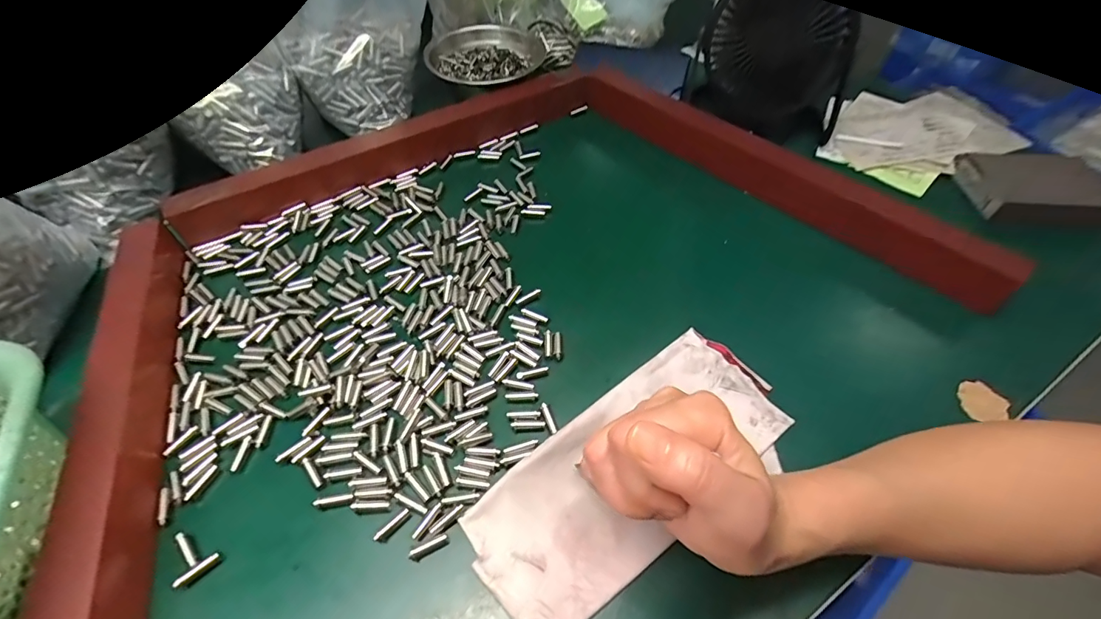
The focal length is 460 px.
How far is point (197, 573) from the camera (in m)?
0.236
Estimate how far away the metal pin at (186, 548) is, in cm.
24.5
